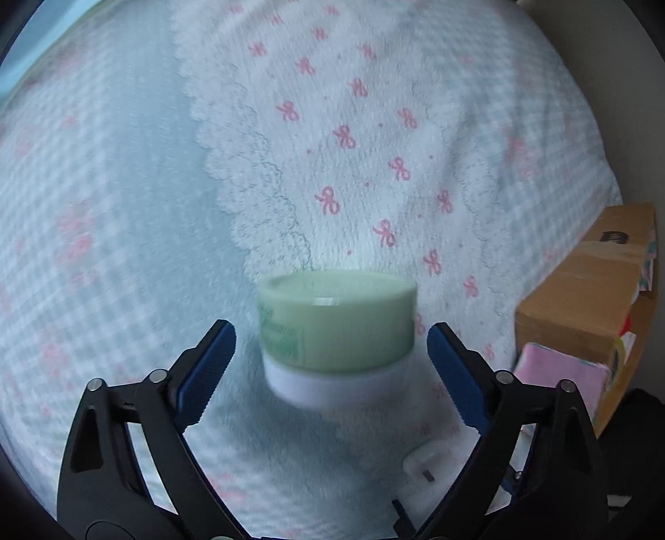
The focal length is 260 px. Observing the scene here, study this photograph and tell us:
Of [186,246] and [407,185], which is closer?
[186,246]

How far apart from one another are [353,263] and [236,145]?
8.4 centimetres

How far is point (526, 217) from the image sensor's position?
0.500ft

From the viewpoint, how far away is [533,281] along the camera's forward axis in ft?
0.50

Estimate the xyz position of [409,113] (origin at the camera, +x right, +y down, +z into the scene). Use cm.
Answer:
(4.8, -9.0, 13.5)

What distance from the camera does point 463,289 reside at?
136 mm

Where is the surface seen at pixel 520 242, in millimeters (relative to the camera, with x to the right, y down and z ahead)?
(138, -12, 149)

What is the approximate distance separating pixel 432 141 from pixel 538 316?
0.508ft

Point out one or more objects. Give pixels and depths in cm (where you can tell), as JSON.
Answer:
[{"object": "bed cover", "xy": [125, 187], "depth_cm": 10.0}, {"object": "white lid", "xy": [337, 339]}]

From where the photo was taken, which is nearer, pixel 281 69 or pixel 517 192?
pixel 281 69

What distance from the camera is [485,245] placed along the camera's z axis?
141 millimetres

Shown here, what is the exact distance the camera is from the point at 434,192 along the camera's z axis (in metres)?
0.13

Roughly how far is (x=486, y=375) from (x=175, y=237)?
0.14 meters

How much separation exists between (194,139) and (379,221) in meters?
0.11

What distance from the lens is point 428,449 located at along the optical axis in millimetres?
142

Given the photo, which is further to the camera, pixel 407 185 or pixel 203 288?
pixel 407 185

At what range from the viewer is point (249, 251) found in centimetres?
11.3

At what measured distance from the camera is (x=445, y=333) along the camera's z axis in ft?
0.30
